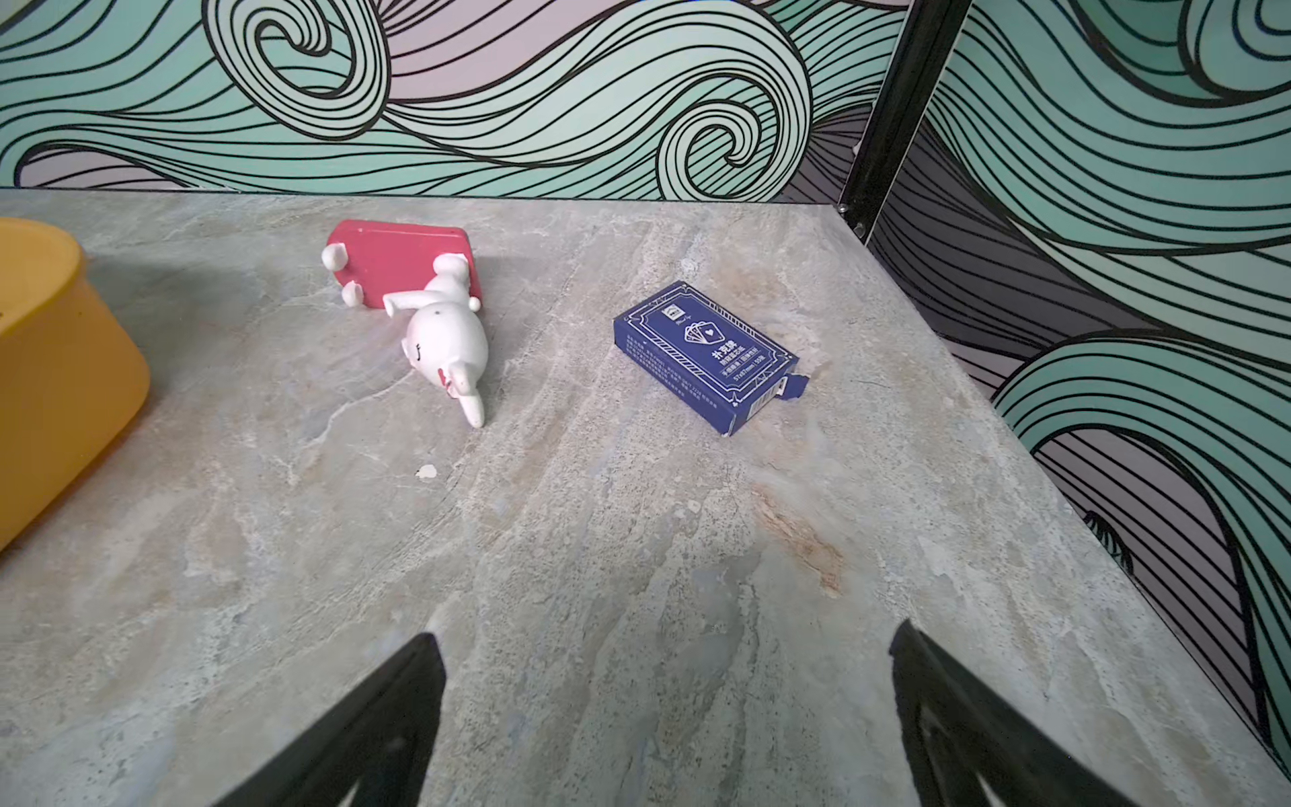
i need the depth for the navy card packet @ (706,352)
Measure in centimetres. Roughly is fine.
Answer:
26 cm
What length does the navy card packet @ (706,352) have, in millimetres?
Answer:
94 mm
